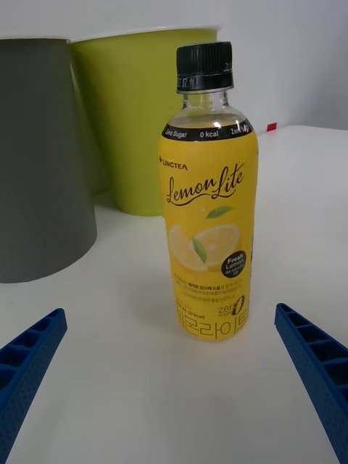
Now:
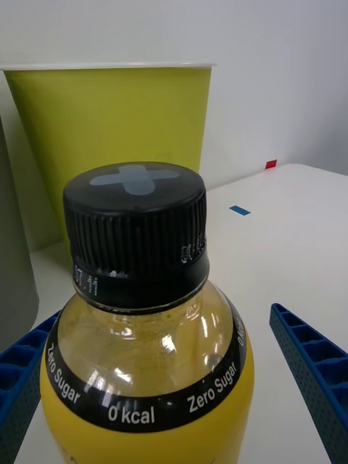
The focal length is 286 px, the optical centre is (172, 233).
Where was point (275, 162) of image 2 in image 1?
[275, 124]
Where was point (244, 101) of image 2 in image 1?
[243, 69]
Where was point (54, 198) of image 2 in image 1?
[104, 144]
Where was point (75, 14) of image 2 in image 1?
[103, 3]
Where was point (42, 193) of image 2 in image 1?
[85, 154]
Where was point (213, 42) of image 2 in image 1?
[213, 17]
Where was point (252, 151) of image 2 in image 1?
[254, 114]
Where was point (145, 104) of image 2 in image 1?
[173, 57]
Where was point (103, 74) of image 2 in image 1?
[144, 36]
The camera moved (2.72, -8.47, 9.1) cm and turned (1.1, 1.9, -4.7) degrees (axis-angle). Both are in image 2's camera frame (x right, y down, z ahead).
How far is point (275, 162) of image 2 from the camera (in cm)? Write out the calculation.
Same point in image 1: (275, 124)
Lens distortion: small
Corrected for the turn = (275, 124) rotated by (-1.1, -1.9, 4.7) degrees = (272, 140)
Shift in y = 140 - 162 = -22 px
Pixels from centre = 140 - 233 = -93 px
Depth = (focal length × move down - pixels from centre × move ahead) / shift = (286 × (-8.47) - (-93) × 9.1) / (-22) = (-2422.42 - (-846.3)) / (-22) = -1576.12 / (-22) = 71.6 cm
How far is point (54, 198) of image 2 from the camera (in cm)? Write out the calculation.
Same point in image 1: (104, 144)
Lens distortion: small
Corrected for the turn = (104, 144) rotated by (-1.1, -1.9, 4.7) degrees = (102, 144)
Shift in y = 144 - 198 = -54 px
Pixels from centre = 144 - 233 = -89 px
Depth = (focal length × move down - pixels from centre × move ahead) / shift = (286 × (-8.47) - (-89) × 9.1) / (-54) = (-2422.42 - (-809.9)) / (-54) = -1612.52 / (-54) = 29.9 cm
